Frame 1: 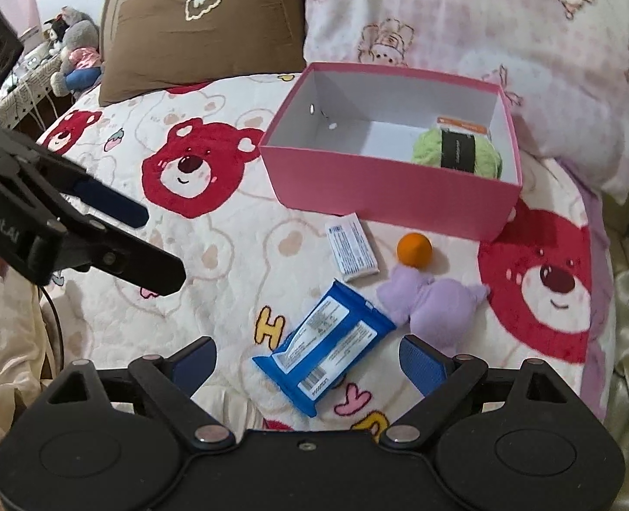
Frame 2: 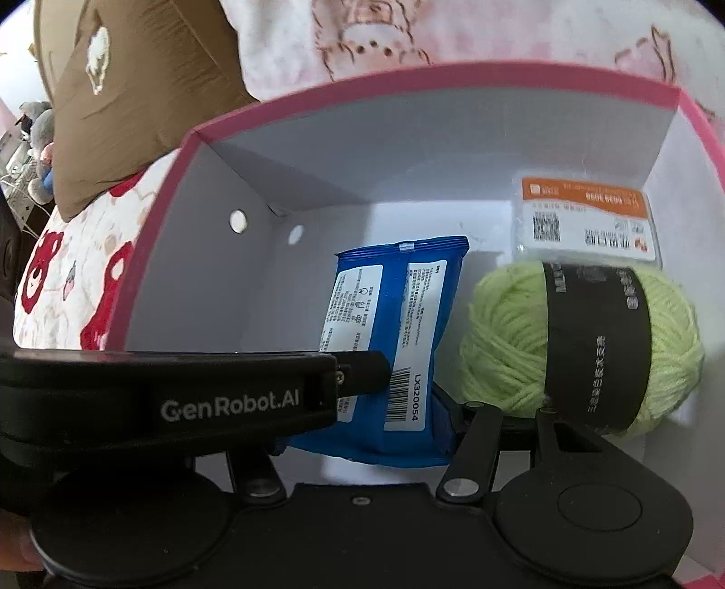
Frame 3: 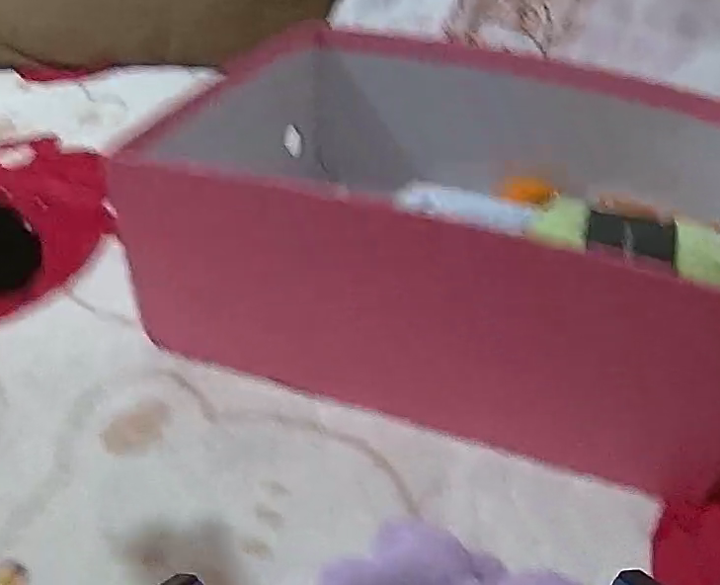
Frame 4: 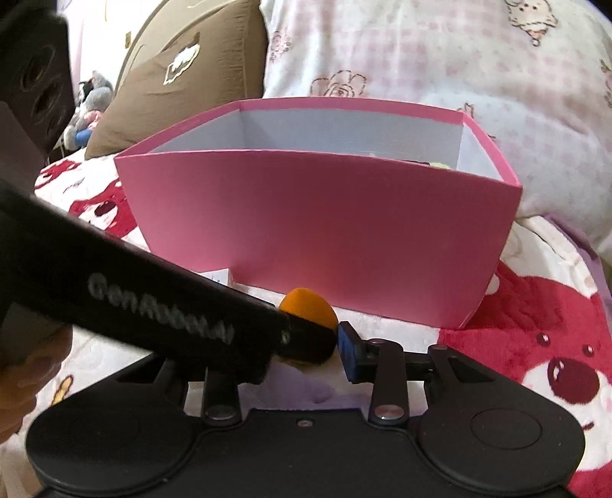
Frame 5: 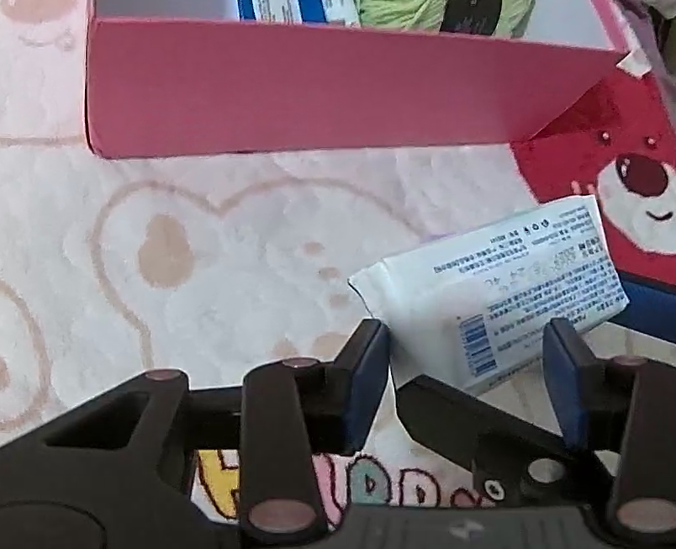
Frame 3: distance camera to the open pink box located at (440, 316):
27cm
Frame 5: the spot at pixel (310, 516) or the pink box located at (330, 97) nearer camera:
the spot at pixel (310, 516)
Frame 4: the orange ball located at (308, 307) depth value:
13cm
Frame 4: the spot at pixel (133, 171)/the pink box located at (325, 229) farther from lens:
the spot at pixel (133, 171)
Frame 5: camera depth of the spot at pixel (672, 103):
47cm
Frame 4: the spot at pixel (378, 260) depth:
15cm
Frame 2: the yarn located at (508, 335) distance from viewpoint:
11cm
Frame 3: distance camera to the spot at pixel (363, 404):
32cm
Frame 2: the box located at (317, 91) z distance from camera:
14cm
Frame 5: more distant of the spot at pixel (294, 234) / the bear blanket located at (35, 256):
the spot at pixel (294, 234)
